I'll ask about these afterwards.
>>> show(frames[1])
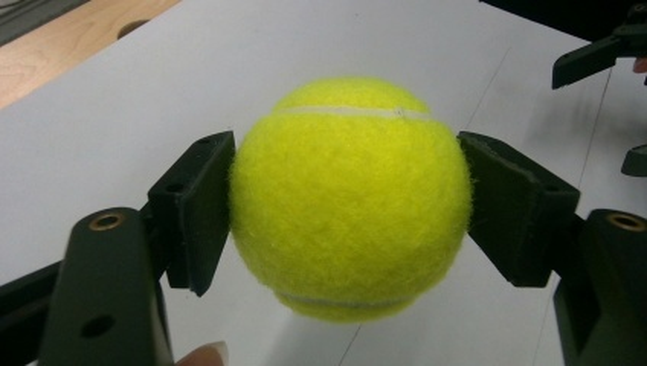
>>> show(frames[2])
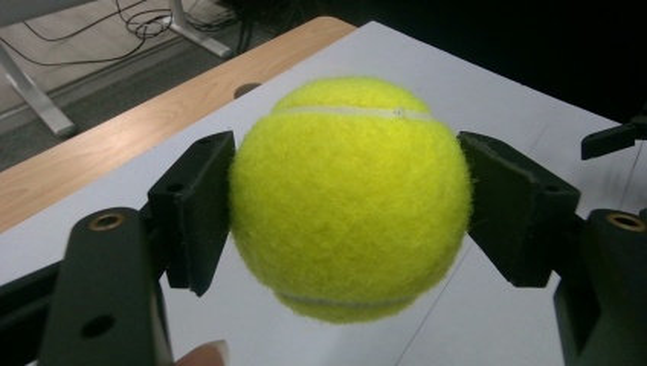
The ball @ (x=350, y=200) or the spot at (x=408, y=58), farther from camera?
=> the spot at (x=408, y=58)
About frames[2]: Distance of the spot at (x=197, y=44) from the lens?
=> ~72.6 in
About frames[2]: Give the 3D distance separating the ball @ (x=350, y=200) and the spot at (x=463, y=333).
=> ~9.0 in
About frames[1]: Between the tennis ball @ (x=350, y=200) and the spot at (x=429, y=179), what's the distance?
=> ~0.6 in
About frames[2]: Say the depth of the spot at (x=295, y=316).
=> ~9.5 in
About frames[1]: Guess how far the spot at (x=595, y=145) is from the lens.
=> ~10.8 in
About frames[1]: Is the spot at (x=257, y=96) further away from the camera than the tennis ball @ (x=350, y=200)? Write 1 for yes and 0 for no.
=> 1
